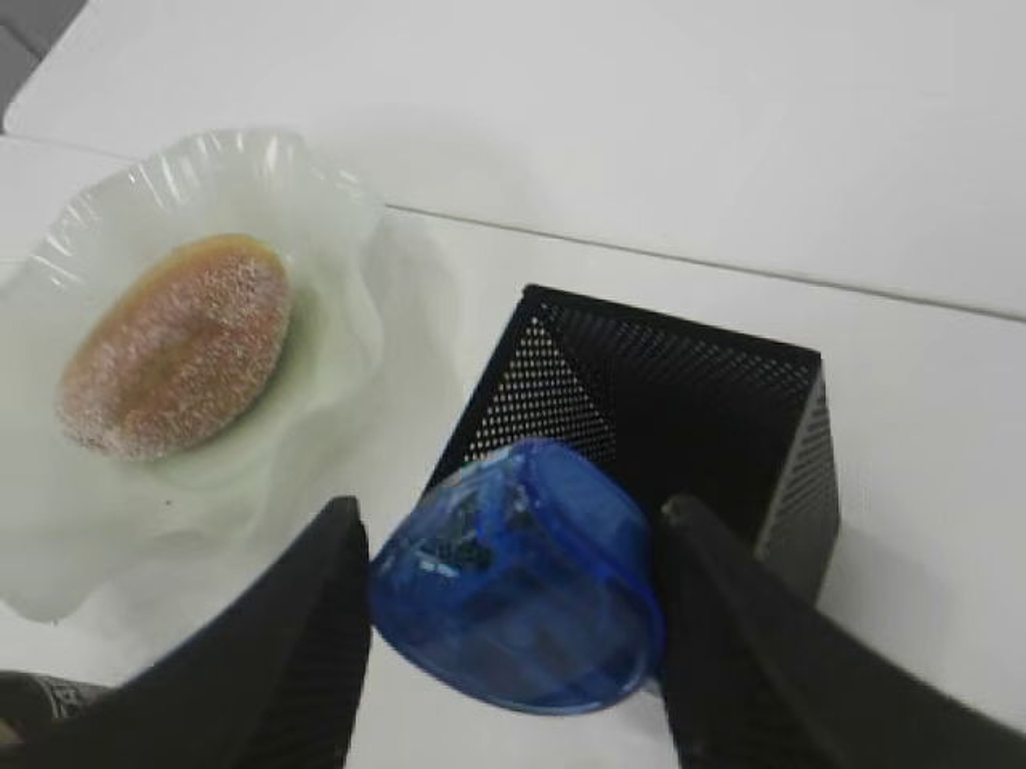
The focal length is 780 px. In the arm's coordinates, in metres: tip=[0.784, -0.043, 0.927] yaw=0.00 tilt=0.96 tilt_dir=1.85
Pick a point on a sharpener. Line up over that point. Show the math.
Sharpener: at (521, 579)
Where the gripper would land: (508, 518)
Error right in the image ≈ 0.006 m
Error up in the image ≈ -0.012 m
Image right, in the arm's axes = (cos(yaw), sin(yaw)) = (cos(0.00), sin(0.00)) = (1.000, 0.000)
Image up, in the arm's axes = (-sin(yaw), cos(yaw)) = (0.000, 1.000)
Move = error right × image right + error up × image up = 0.006 × (1.000, 0.000) + (-0.012) × (0.000, 1.000) = (0.006, -0.012) m
New position = tip + move = (0.784, -0.043) + (0.006, -0.012) = (0.790, -0.055) m
Distance to move = √(0.006² + (-0.012)²) = 0.013 m
Already lined up (within 0.02 m)? 0.013 < 0.02, so yes
